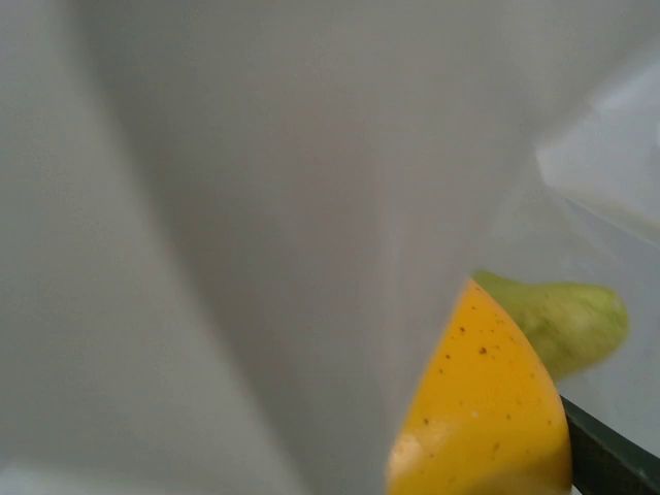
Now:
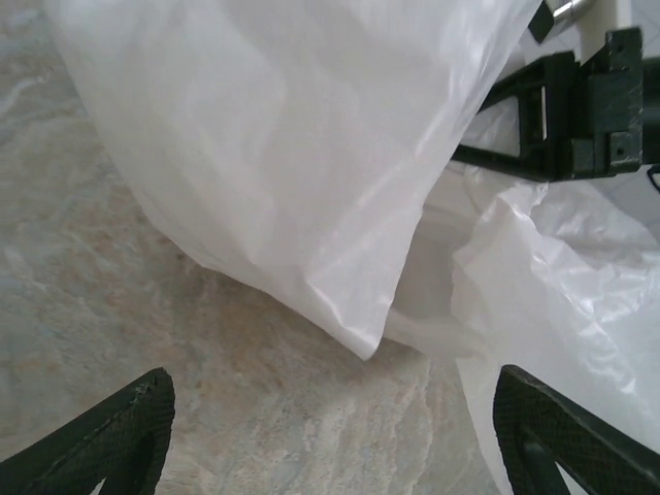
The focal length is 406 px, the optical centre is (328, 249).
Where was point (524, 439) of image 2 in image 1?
on the gripper
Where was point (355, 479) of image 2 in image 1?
out of view
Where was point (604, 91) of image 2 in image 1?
out of view
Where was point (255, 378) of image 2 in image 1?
out of view
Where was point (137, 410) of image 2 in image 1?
on the gripper
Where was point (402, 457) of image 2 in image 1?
out of view
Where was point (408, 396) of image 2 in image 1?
out of view
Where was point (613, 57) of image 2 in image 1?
out of view
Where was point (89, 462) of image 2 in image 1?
on the gripper
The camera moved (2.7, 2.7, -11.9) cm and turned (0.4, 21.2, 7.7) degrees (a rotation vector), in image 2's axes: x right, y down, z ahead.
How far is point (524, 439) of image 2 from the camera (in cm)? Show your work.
Same point in image 1: it moves with the camera, so can't triangulate
Estimated depth ≈ 8.2 cm
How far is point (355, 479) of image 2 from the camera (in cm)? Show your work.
Same point in image 1: out of view, so can't triangulate
Estimated depth ≈ 27.2 cm
